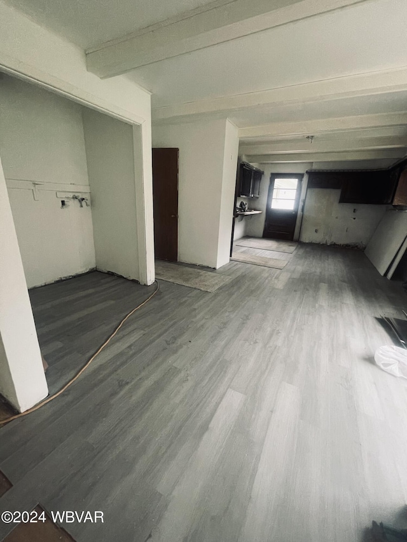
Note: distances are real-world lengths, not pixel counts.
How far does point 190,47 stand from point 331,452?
10.0 feet

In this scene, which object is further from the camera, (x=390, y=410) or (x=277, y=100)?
(x=277, y=100)

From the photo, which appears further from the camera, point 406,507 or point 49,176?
point 49,176

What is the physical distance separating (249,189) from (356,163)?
3.46 meters

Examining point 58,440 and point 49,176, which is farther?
point 49,176

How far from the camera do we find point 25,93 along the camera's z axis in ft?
9.46

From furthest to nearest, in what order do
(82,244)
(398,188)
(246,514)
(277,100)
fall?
(398,188) → (82,244) → (277,100) → (246,514)

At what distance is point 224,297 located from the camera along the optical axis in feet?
10.9

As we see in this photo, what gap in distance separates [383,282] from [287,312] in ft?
9.22

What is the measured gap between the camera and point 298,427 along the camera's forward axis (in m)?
1.46

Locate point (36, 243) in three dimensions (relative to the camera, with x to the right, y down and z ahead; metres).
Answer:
(-2.51, -0.42, 3.32)

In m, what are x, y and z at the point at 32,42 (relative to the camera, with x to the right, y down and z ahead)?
(-1.40, -1.88, 1.81)

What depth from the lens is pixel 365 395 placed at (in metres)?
1.73

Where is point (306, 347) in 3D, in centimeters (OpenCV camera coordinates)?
(106, 79, 229)

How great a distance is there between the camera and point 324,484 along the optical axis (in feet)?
3.81

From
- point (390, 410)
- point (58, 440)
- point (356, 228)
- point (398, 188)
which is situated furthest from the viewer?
point (356, 228)

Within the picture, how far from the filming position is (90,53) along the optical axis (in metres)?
2.18

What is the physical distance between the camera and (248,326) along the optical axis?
8.57ft

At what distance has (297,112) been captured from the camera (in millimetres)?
3406

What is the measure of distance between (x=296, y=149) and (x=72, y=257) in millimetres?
5396

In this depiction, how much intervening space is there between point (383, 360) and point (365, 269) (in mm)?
3983

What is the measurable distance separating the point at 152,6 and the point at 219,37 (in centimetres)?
54

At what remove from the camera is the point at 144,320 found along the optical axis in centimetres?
263
